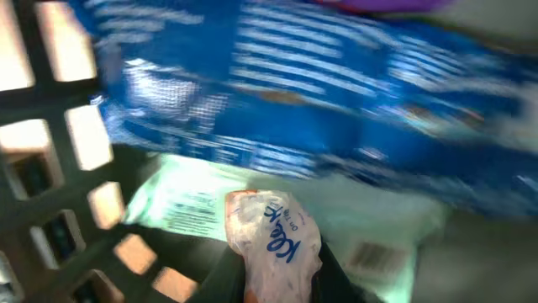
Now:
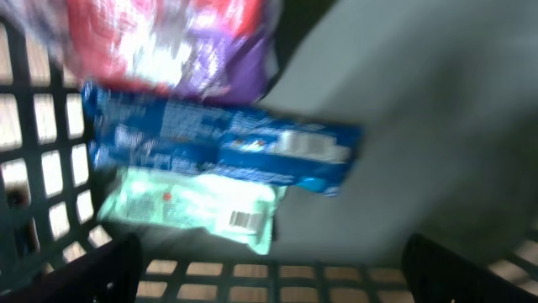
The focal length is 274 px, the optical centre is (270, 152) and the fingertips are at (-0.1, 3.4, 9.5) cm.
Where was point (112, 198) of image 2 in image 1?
[145, 192]
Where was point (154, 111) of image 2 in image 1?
[219, 24]
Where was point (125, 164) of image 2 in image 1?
[157, 149]
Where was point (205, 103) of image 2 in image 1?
[340, 9]
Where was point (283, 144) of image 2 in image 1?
[534, 123]
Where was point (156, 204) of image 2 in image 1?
[219, 215]
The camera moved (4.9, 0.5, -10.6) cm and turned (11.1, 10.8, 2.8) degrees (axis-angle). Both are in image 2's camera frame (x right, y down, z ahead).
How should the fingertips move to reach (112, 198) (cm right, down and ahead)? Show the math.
Match in image 1: (145, 192)
Lens distortion: small
Corrected for the turn = (145, 192) rotated by (-11.1, -10.8, -2.8) degrees = (70, 266)
Shift in y = 266 - 198 = 68 px
Pixels from centre = 266 - 152 = 114 px
Depth = (focal length * move down - pixels from centre * move ahead) / shift = (274 * 0.5 - 114 * (-10.6)) / 68 = (137 - (-1208.4)) / 68 = 1345.4 / 68 = 19.8 cm
Right of the camera: about -11.6 cm
Down from the camera: about 3.4 cm
From the fingertips = (right, down, depth) - fingertips = (-11.6, 3.4, 19.8) - (-0.1, 3.4, 9.5) = (-11.5, 0.0, 10.3) cm
Between the fingers? no
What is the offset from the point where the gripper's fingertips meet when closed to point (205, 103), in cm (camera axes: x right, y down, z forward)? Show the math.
Match in image 1: (340, 9)
Lens distortion: small
Corrected for the turn = (340, 9) rotated by (-11.1, -10.8, -2.8) degrees = (279, 72)
Shift in x = 279 - 205 = 74 px
Pixels from centre = 279 - 270 = 9 px
Depth = (focal length * move right - pixels from centre * move ahead) / shift = (274 * 4.9 - 9 * (-10.6)) / 74 = (1342.6 - (-95.4)) / 74 = 1438 / 74 = 19.4 cm
Right of the camera = (x - centre x) * depth / focal length = (205 - 270) * 19.4 / 274 = -4.6 cm
Down from the camera = (y - centre y) * depth / focal length = (103 - 152) * 19.4 / 274 = -3.5 cm
From the fingertips = (right, down, depth) - fingertips = (-4.6, -3.5, 19.4) - (-0.1, 3.4, 9.5) = (-4.5, -6.9, 9.9) cm
Between the fingers? no
